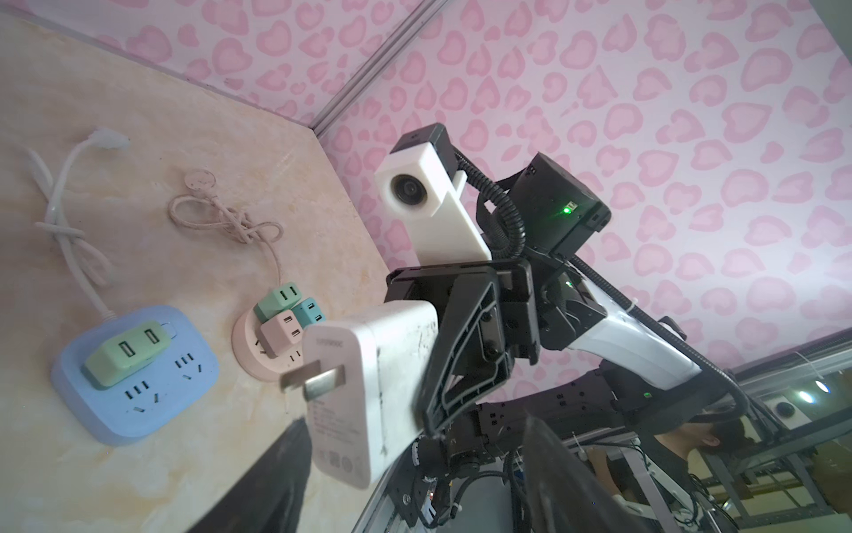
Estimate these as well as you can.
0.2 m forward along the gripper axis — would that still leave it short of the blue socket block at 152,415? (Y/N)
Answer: N.
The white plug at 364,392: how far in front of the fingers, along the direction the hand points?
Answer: 0.012 m.
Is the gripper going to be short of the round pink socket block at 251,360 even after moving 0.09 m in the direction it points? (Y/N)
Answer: Y.
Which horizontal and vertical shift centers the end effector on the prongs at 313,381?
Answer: Left: 0.032 m, up: 0.012 m.
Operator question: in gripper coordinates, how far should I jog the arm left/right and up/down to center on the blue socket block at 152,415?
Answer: Left: 0.225 m, down: 0.136 m.
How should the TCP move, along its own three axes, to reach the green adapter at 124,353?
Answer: Left: 0.219 m, down: 0.070 m, forward: 0.117 m.
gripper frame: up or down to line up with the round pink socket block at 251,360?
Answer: Down.
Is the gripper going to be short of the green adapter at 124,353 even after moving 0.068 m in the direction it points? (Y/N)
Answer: Y.
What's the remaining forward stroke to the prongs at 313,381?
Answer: 0.011 m.
